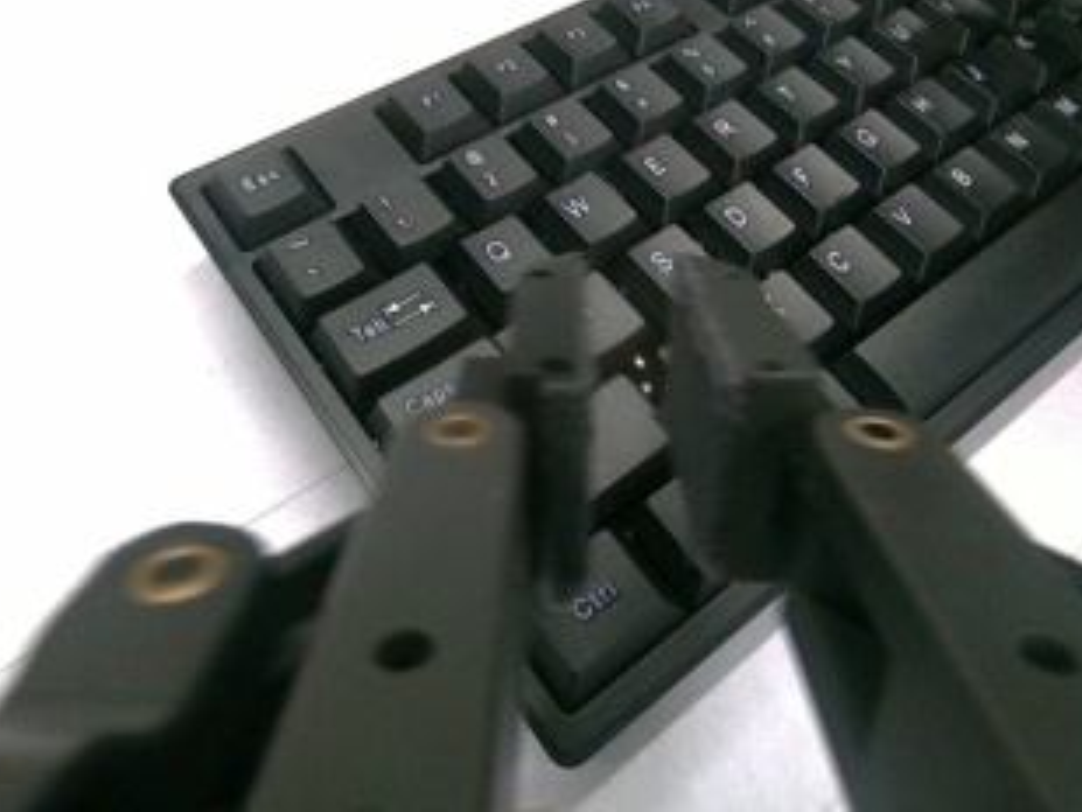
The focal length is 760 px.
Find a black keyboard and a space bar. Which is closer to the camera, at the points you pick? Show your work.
Black keyboard: at (947, 141), depth ≈ 16.0 cm
Space bar: at (915, 362), depth ≈ 13.3 cm
Comparison: 13.3 < 16.0
Answer: space bar
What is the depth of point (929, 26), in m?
0.181
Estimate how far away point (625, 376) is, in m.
0.128
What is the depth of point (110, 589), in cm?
6.1
